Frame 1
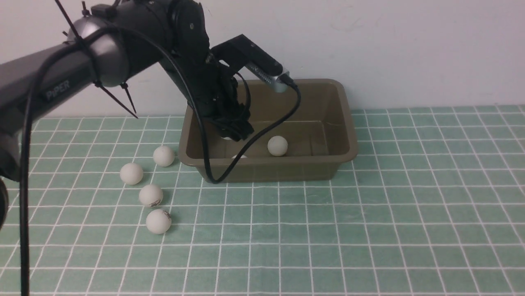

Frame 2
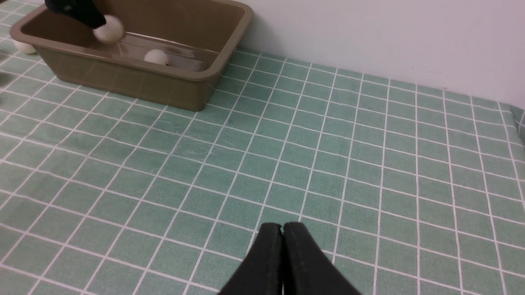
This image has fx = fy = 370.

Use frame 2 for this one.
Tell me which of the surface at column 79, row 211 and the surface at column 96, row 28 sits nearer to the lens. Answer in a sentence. The surface at column 79, row 211 sits closer.
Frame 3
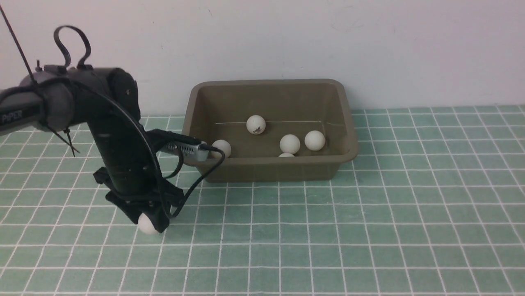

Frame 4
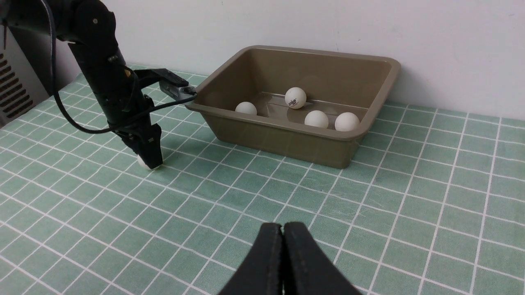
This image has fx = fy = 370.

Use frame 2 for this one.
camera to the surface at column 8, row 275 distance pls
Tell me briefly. Approximately 15.0 inches.
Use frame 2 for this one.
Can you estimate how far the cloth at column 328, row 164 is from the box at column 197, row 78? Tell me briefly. Looks like 8.6 inches.
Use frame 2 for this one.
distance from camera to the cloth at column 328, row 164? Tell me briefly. Roughly 20.9 inches from the viewpoint.
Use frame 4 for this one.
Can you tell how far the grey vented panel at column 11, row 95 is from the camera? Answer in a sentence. It's 42.9 inches away.
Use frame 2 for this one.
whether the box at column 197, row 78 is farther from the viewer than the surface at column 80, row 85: no
